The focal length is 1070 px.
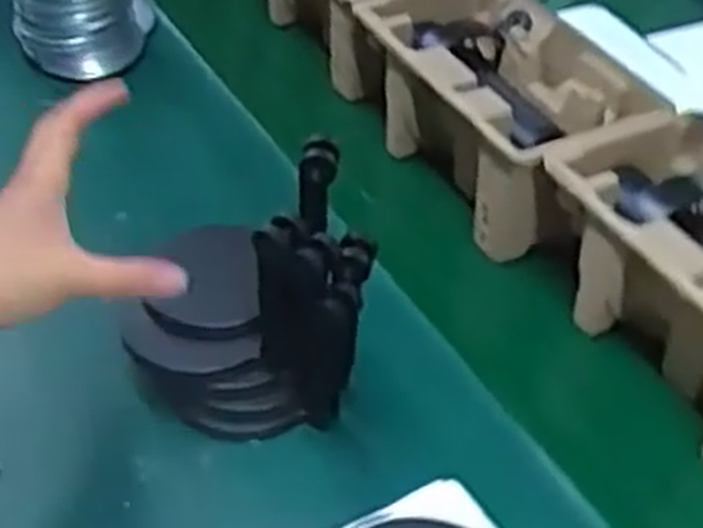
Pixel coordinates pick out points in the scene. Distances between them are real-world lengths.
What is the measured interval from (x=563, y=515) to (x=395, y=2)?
1.435 ft

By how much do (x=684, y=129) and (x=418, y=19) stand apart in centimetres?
24.2

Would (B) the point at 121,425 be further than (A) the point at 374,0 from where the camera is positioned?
No

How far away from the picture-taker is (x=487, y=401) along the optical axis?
2.177ft

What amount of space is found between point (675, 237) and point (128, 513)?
1.169 ft

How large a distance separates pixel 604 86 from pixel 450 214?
15.0 cm

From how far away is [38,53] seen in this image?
35.00 inches

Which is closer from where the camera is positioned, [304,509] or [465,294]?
[304,509]

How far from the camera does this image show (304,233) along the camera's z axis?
0.573 metres

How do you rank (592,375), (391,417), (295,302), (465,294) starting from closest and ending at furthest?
(295,302) < (391,417) < (592,375) < (465,294)

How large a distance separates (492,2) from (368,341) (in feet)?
1.055

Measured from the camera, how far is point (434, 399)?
0.662 metres

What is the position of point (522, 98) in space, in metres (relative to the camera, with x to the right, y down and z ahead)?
(0.123, -0.119, 0.773)

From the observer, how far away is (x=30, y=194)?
0.506 meters

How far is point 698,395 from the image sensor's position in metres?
0.678

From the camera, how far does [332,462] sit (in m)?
0.635

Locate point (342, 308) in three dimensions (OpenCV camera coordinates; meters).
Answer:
(-0.005, 0.024, 0.582)

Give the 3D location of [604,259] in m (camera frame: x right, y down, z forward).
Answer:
(0.166, -0.003, 0.707)

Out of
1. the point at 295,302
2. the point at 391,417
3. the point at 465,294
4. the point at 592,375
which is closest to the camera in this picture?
the point at 295,302

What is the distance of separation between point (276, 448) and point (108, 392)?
10.7 cm

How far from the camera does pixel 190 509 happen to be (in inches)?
23.85

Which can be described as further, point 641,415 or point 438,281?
point 438,281

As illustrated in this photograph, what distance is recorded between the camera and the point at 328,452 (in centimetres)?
63.9
